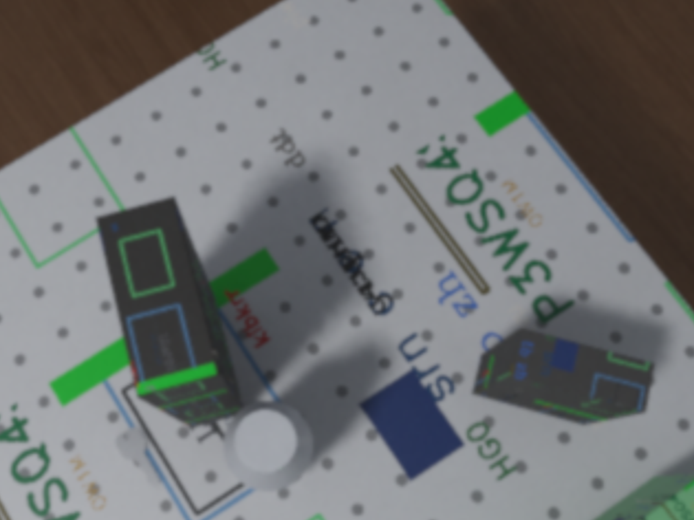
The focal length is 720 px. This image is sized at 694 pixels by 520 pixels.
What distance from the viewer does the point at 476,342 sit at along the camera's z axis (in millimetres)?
503

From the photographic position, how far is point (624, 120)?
4.417 feet

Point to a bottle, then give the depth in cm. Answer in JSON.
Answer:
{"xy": [267, 446], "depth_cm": 34.0}

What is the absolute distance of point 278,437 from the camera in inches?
13.44

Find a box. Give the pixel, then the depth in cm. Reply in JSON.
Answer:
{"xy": [562, 377], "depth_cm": 41.1}

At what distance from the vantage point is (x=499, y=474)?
0.48m

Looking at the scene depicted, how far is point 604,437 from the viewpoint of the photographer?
490 mm

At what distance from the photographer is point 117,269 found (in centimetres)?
31.5

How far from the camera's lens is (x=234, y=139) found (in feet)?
1.75
